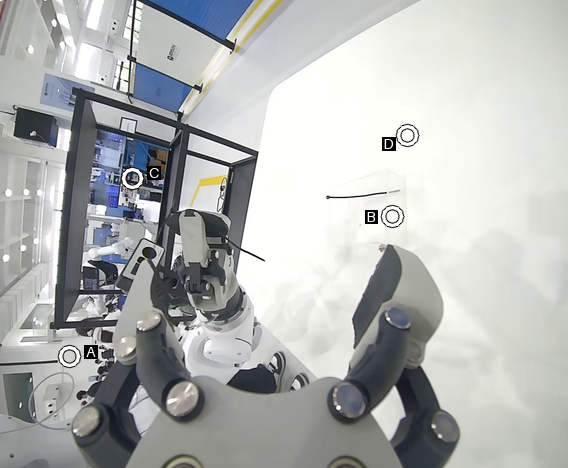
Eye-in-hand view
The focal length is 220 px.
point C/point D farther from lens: point C
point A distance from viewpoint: 329 cm
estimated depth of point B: 31 cm
